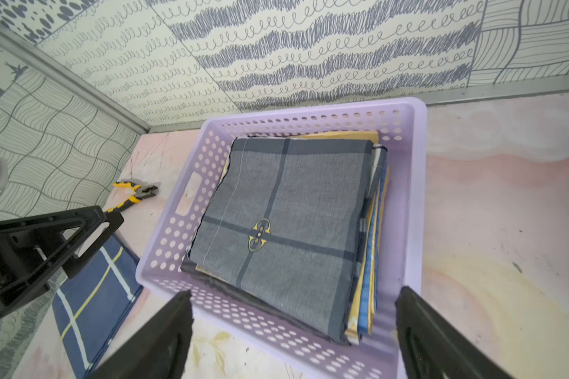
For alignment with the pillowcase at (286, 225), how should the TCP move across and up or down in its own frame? 0.007 meters left; 0.090 meters down.
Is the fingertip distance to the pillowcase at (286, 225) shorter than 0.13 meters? Nope.
